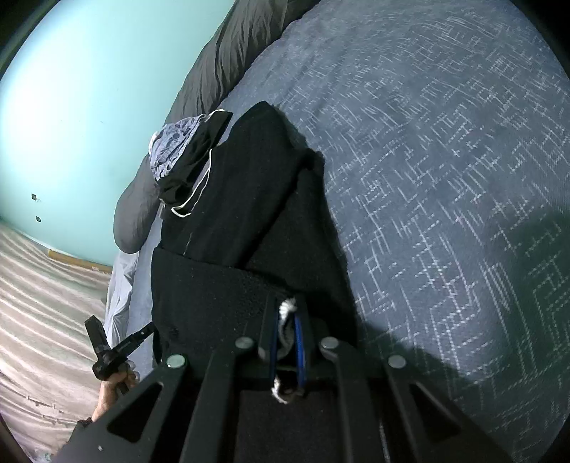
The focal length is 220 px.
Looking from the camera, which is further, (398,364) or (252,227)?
(252,227)

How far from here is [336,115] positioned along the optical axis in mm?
166

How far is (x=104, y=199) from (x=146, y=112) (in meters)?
0.74

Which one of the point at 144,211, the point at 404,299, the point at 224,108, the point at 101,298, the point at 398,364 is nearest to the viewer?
the point at 398,364

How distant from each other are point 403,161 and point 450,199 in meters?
0.04

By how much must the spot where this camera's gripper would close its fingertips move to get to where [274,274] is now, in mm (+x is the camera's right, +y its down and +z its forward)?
(-8, -15, 29)

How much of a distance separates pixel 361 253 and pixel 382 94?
0.418 feet

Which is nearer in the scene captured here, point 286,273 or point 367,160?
point 367,160

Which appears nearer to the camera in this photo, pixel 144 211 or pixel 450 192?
pixel 450 192

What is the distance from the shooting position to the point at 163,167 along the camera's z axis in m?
0.60

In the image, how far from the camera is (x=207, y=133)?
19.56 inches

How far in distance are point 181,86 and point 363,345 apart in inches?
46.77

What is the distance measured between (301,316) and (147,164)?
109.7cm

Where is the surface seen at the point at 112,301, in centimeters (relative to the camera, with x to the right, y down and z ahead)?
(-124.5, 41.8, 119.8)

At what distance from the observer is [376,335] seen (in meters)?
0.09

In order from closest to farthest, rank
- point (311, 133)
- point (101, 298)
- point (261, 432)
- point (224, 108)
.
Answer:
point (261, 432) → point (311, 133) → point (224, 108) → point (101, 298)

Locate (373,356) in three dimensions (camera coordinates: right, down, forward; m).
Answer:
(0.044, 0.055, 0.091)

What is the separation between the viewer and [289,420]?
3.91 inches

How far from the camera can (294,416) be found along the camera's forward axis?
9.8 cm

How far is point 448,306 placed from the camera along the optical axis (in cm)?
6.9

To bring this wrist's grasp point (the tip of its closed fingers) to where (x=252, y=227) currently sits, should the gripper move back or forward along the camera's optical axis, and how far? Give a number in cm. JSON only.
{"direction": "forward", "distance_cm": 5.8}

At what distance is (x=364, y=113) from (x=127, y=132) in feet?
4.23

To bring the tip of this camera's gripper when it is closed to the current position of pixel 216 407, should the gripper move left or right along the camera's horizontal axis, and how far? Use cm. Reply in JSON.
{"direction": "left", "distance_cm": 2.0}

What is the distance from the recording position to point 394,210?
0.11 m

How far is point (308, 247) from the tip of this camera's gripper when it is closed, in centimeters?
3.9

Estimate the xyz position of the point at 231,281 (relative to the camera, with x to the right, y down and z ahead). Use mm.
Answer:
(-46, 33, 188)

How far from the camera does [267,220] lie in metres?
0.18
